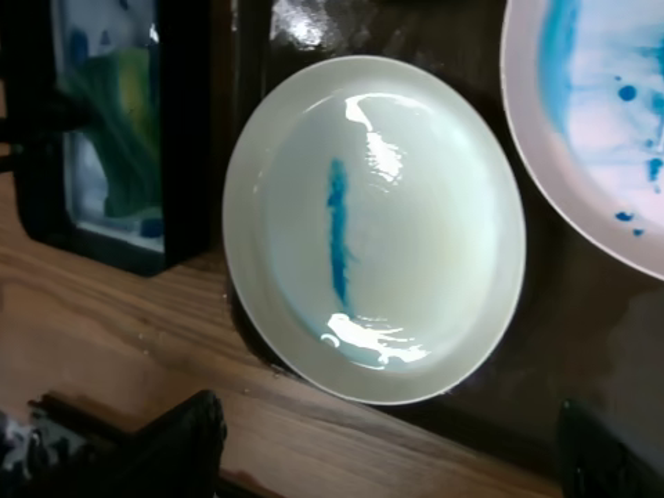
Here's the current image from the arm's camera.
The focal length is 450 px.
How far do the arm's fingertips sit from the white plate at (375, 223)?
About 16.3 cm.
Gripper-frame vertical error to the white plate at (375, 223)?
Down by 2.1 cm.
